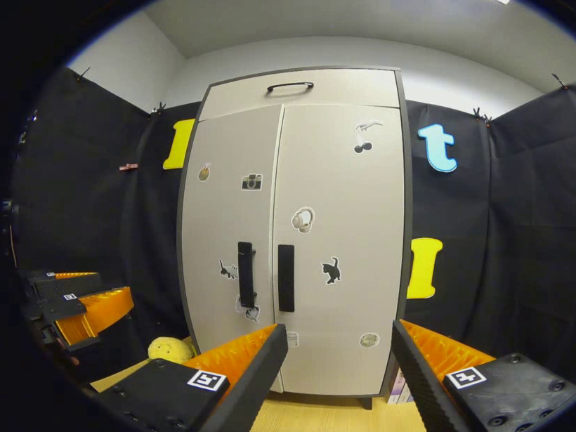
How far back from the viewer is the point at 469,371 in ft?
0.149

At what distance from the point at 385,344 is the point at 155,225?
108.2 centimetres

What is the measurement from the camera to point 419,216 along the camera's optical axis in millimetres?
851

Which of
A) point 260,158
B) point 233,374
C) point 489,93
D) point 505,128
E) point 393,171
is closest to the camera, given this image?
point 233,374

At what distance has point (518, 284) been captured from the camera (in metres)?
0.503

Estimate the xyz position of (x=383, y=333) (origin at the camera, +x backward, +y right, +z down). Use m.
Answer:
(-0.375, 0.183, 0.276)

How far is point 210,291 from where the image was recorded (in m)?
0.456

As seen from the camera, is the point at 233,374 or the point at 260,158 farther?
the point at 260,158

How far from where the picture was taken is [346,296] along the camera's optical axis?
39.6 cm

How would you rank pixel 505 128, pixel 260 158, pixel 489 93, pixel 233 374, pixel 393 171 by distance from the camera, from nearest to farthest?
pixel 233 374
pixel 393 171
pixel 260 158
pixel 505 128
pixel 489 93

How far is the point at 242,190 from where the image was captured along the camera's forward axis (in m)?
0.447

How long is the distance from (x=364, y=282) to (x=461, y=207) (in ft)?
2.574

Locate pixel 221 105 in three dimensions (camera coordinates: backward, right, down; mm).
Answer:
(-495, -183, -312)

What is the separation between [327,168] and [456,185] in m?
0.789

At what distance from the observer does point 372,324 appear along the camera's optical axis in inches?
15.04

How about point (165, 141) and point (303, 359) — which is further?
point (165, 141)

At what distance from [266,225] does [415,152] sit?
820 millimetres

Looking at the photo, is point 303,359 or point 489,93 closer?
point 303,359

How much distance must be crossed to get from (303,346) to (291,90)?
65.6 centimetres

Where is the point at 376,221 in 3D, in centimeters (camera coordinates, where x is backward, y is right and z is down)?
(-39.4, 16.2, 1.1)

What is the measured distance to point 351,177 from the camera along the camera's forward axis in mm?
410

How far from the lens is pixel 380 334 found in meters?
0.377

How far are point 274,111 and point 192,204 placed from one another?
290mm
